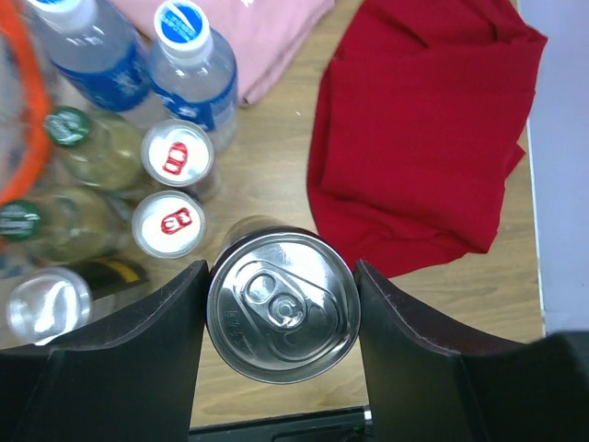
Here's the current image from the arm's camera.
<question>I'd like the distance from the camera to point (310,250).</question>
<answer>Roughly 0.125 metres</answer>
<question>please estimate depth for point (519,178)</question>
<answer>Roughly 0.469 metres</answer>
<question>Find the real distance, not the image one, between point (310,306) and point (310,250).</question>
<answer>Roughly 0.019 metres</answer>
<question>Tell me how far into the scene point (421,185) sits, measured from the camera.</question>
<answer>Roughly 0.395 metres</answer>
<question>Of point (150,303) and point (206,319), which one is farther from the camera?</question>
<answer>Point (206,319)</answer>
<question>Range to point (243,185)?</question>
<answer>Roughly 0.412 metres</answer>
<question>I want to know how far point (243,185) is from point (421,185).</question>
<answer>Roughly 0.198 metres</answer>
